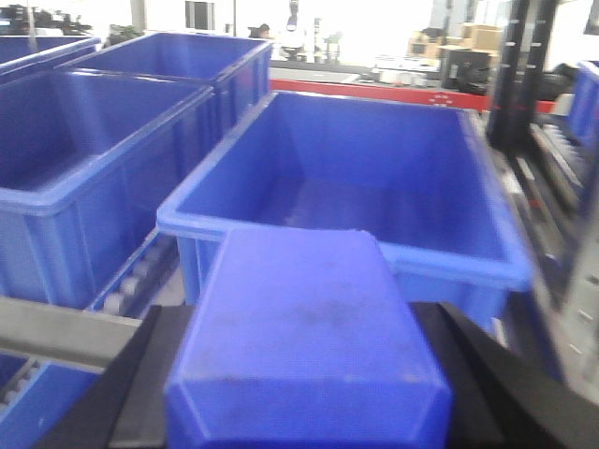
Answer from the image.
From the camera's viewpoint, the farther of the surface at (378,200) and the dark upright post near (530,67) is the dark upright post near (530,67).
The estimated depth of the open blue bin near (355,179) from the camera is ninety centimetres.
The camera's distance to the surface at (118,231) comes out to sixty-two centimetres.
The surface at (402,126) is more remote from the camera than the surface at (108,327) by twenty-eight centimetres.
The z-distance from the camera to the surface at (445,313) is ten centimetres.
